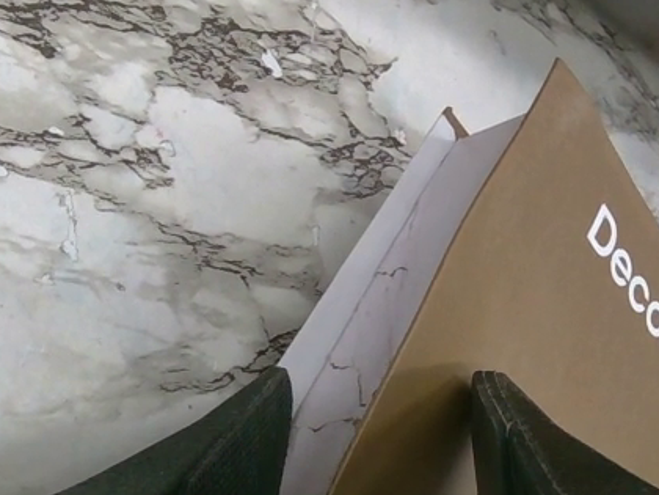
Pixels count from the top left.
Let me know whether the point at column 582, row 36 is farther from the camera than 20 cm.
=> yes
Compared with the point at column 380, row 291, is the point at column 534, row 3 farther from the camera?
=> yes
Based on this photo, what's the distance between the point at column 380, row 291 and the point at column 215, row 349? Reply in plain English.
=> Estimated: 5.2 cm.
